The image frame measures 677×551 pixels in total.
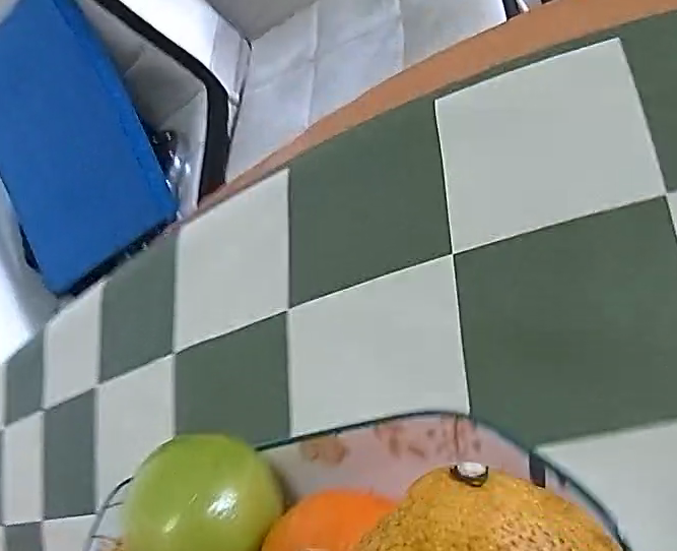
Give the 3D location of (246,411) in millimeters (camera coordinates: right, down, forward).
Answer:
(-42, 58, 271)

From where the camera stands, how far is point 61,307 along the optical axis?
1106mm

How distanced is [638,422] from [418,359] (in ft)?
0.273

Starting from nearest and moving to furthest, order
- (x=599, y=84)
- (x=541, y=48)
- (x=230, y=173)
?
1. (x=599, y=84)
2. (x=541, y=48)
3. (x=230, y=173)

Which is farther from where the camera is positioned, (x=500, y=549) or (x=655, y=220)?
(x=655, y=220)

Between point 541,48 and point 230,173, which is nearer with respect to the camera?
point 541,48

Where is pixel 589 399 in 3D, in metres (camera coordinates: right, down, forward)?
(0.078, 0.037, 0.181)

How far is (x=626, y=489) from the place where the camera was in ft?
0.538

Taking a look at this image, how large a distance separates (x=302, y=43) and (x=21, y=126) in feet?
1.493

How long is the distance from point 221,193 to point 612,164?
21.1 cm

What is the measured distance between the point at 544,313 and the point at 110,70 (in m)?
0.824

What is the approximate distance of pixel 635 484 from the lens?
0.163 metres

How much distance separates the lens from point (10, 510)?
409 millimetres

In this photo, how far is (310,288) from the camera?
268mm

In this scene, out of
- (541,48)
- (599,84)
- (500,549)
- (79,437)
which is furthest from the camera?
(79,437)

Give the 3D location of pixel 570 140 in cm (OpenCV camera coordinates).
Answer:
(8.1, -5.2, 21.4)

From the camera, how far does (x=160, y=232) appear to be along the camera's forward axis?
0.904 metres

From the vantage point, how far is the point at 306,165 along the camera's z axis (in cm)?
29.6

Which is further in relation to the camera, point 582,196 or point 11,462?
point 11,462

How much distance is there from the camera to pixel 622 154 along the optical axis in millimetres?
200

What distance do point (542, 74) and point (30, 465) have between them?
1.315ft

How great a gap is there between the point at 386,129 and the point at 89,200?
75.6 centimetres

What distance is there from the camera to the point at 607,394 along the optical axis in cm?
17.8
